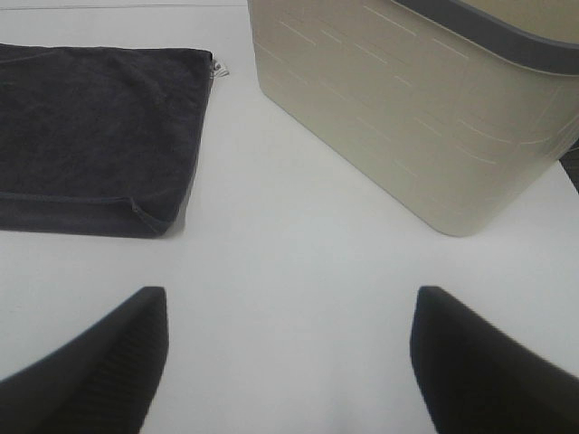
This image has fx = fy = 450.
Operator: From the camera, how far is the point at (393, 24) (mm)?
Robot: 324 mm
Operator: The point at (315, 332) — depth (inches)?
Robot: 14.3 in
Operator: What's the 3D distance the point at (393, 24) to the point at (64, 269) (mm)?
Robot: 337 mm
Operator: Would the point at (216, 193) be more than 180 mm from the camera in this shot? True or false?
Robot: true
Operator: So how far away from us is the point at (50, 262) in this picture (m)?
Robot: 0.404 m
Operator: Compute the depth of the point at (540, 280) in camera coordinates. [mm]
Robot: 395 mm
